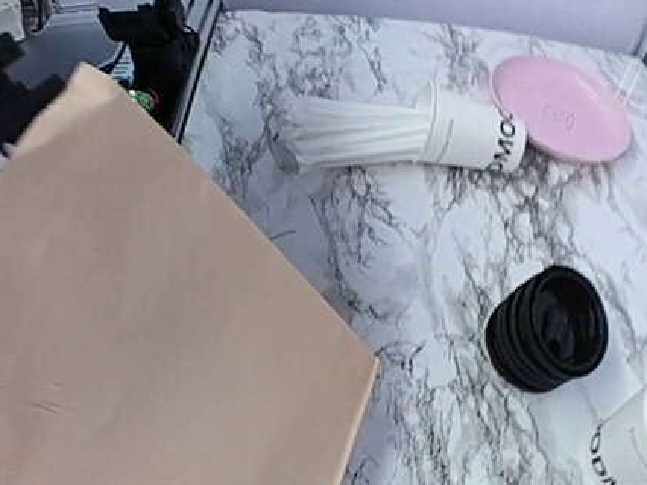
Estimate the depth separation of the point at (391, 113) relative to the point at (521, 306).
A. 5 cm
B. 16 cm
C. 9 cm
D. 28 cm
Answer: B
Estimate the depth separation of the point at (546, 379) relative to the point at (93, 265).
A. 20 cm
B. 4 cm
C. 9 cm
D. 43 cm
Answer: A
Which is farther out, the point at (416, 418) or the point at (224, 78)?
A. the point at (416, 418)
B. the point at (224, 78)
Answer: B
